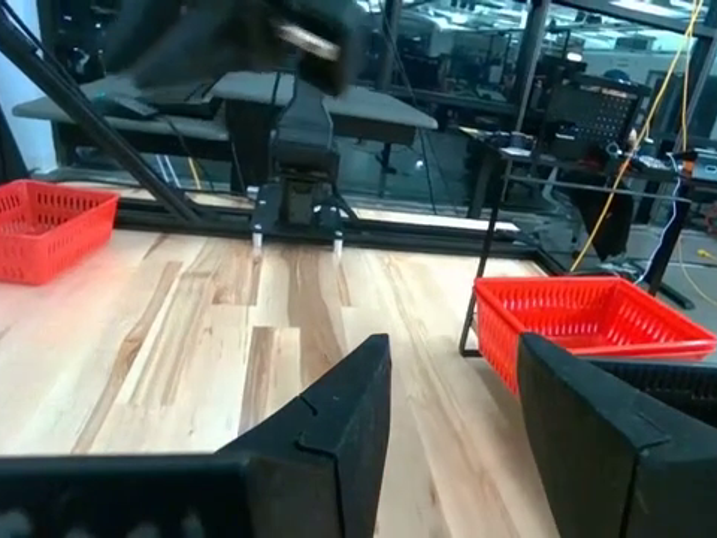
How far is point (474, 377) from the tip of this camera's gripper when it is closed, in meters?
0.35

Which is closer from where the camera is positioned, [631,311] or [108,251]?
[631,311]

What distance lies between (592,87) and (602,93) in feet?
0.21

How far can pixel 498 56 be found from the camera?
3.41 meters

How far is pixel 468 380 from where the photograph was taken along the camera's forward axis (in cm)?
43.2

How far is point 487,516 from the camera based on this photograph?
0.30 metres

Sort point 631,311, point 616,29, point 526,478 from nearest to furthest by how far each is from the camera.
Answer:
point 526,478 < point 631,311 < point 616,29

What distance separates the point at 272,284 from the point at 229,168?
0.55 metres

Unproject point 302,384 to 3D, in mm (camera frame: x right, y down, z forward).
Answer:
(-44, 94, 402)

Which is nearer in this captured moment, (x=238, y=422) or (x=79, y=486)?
(x=79, y=486)

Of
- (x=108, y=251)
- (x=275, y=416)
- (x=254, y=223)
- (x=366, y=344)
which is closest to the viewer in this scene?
(x=275, y=416)

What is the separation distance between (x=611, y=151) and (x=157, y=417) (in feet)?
7.80

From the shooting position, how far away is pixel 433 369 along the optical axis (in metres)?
0.44

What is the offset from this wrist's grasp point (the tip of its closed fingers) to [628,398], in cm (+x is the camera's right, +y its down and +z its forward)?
(1.8, 0.1, -3.8)

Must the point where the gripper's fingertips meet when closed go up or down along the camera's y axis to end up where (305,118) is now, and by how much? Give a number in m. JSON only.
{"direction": "up", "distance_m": 0.205}

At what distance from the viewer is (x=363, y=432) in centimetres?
7.2

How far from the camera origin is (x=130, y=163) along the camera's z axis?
632 millimetres

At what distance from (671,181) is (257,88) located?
235.6 cm

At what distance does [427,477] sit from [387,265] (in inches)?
13.71

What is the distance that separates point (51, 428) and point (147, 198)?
0.47m

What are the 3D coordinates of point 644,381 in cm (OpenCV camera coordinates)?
(17.7, 7.0, 28.2)

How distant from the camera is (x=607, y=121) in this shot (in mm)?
2171

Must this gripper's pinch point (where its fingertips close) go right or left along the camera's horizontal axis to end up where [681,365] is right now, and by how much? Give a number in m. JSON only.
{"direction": "right", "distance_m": 0.180}

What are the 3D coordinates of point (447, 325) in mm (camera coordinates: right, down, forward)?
(97, 61, 519)

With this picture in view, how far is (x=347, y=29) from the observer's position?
0.28 metres

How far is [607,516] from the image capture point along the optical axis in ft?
0.21

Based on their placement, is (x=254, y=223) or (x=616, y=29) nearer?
(x=254, y=223)
